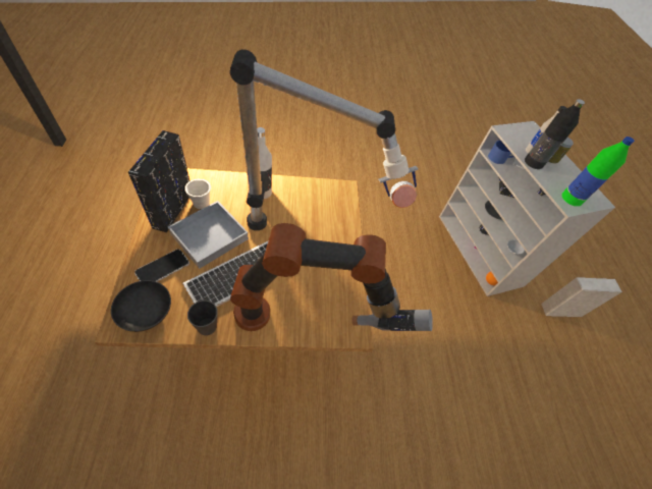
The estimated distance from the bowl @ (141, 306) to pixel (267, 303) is 0.390 metres.
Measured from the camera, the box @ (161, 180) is 1.189 metres away.
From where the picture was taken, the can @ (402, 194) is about 1.218 metres away.
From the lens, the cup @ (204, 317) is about 1.144 metres away.
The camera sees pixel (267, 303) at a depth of 1.173 metres.
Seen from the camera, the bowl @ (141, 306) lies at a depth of 1.149 metres.
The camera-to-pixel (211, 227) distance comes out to 1.352 metres.
